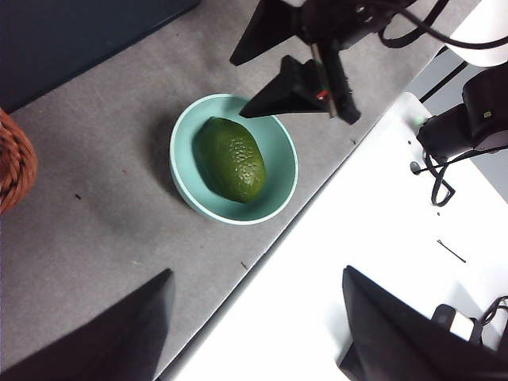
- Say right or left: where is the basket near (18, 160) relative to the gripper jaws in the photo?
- Left
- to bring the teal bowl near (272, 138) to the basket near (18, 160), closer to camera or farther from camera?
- Closer
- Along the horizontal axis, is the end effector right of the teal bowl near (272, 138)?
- No
